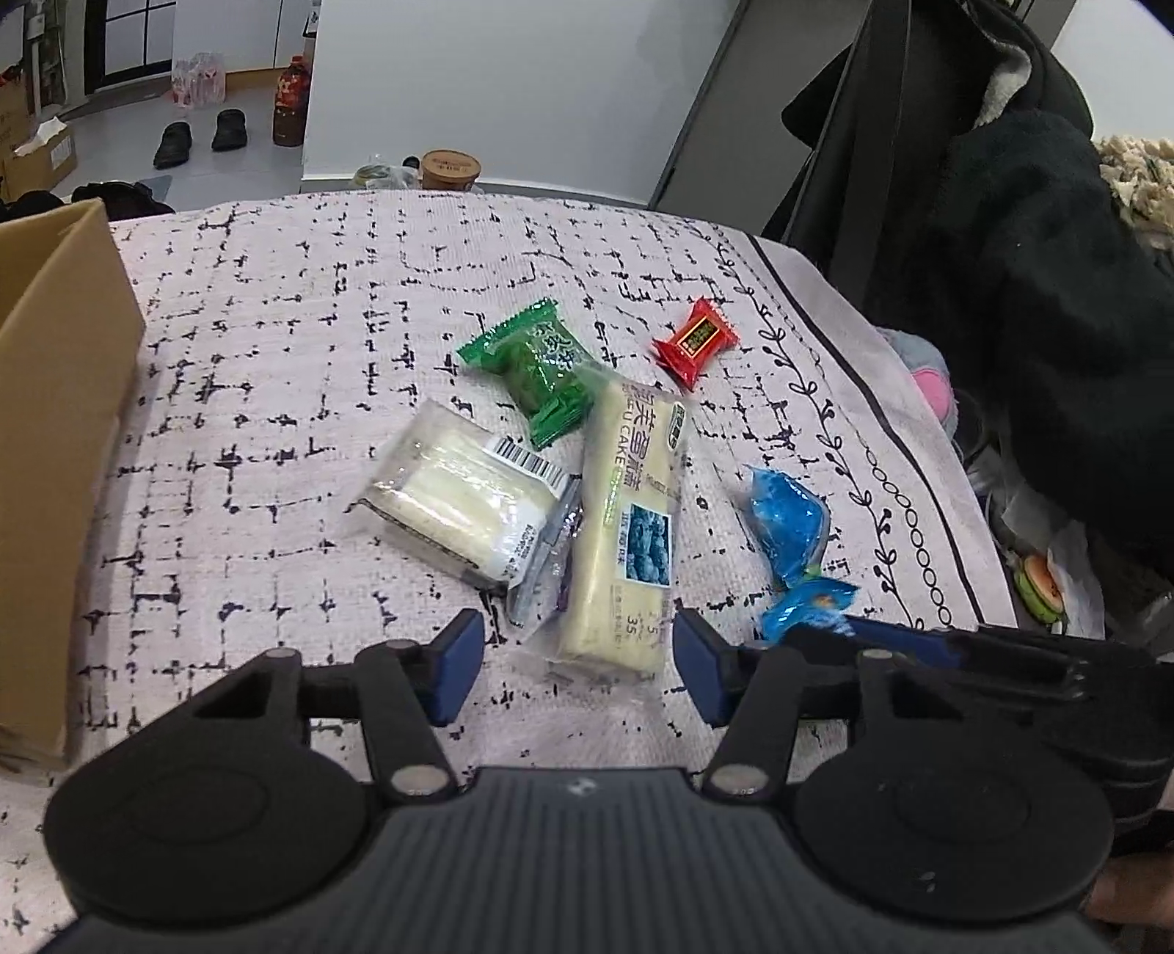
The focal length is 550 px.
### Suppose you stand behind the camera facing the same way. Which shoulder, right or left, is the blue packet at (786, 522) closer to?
right

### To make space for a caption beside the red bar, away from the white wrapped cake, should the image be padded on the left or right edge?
right

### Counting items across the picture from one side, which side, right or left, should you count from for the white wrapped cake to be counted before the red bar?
left

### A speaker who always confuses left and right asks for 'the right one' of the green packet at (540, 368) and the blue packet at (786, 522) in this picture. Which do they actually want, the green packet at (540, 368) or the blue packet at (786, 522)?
the green packet

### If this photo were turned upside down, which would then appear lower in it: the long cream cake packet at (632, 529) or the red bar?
the red bar

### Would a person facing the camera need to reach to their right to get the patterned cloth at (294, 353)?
yes

